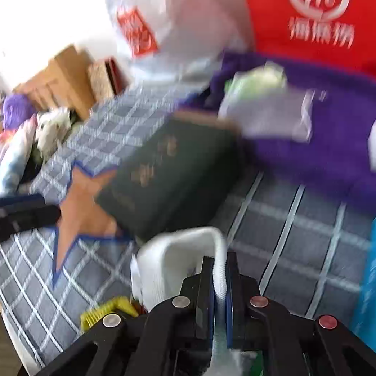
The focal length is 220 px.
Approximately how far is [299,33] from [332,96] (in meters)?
0.110

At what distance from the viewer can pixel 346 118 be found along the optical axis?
0.215m

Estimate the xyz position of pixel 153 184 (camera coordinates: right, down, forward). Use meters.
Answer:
(-0.025, -0.003, 0.161)

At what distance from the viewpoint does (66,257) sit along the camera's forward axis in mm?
228

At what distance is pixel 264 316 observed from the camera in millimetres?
63

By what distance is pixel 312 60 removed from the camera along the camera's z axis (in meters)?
0.260

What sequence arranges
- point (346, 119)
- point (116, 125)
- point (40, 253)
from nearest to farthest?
point (346, 119), point (40, 253), point (116, 125)

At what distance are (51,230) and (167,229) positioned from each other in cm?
21.2

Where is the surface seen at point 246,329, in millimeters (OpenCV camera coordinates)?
(19, 48, 63)

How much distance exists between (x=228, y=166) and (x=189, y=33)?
0.793ft

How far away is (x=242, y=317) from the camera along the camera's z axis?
66 mm

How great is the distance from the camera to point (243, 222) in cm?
18.8

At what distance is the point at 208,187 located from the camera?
0.174 metres

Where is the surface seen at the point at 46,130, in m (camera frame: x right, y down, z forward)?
(-0.668, -0.271, 0.859)

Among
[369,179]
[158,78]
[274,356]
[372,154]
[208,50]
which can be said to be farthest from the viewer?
[158,78]

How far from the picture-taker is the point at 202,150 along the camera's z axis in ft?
0.550

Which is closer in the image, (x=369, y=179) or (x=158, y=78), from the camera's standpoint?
(x=369, y=179)

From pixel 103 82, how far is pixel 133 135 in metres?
0.564

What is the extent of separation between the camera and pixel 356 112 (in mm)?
216

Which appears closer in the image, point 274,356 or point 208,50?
point 274,356

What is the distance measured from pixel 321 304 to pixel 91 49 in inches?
37.79

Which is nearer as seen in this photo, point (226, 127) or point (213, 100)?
point (226, 127)

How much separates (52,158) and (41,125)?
0.741 meters
